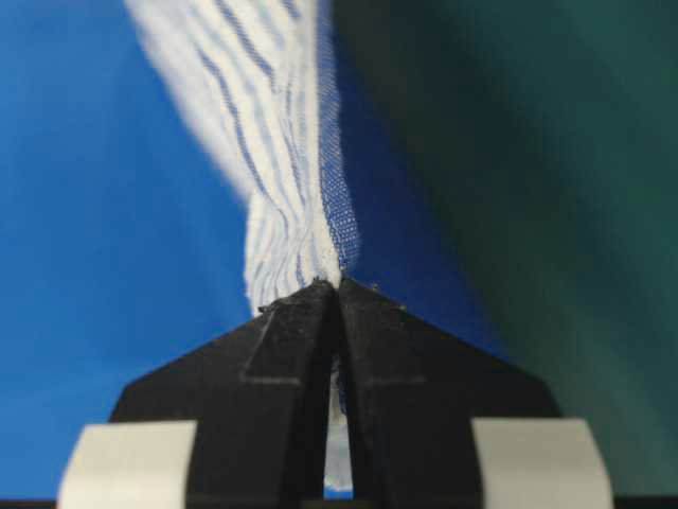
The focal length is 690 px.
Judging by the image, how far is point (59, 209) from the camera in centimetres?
27.0

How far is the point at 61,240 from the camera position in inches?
10.70

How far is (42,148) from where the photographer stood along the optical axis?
26.7 centimetres

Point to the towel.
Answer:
(280,159)
